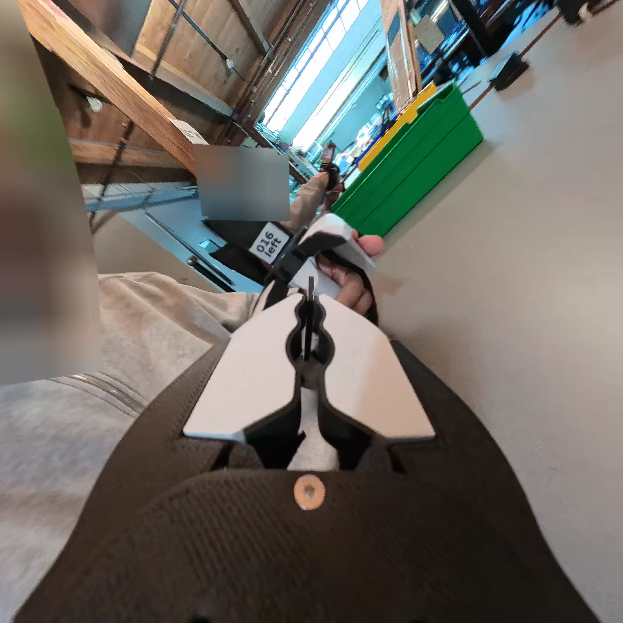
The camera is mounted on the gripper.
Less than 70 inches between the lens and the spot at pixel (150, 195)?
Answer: No.
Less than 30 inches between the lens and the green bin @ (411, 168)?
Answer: Yes.
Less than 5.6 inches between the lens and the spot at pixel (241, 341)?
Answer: Yes.
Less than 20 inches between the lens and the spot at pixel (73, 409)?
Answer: Yes.
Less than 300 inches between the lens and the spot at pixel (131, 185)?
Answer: Yes.
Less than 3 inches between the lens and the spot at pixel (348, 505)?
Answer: Yes.
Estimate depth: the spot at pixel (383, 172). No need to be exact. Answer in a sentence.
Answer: The spot at pixel (383, 172) appears at a camera distance of 18 inches.
